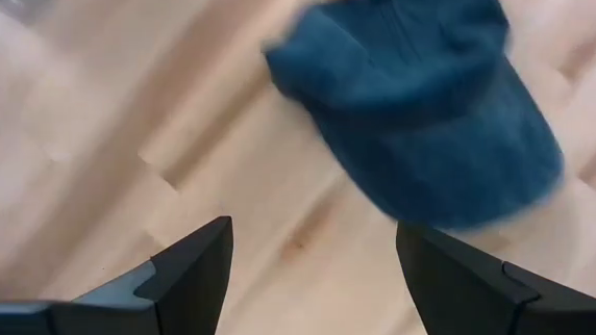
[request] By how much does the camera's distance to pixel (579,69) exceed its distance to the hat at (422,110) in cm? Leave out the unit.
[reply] 5.6
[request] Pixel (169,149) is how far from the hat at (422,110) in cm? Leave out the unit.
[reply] 19.3
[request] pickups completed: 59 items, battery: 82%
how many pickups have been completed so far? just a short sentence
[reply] 59 items have been picked up so far.
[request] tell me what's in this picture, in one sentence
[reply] a blurry view of a dark blue fabric item, which looks like a cap, lying on a light wood surface, with two black gripper fingers at the bottom.
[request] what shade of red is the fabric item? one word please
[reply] blue
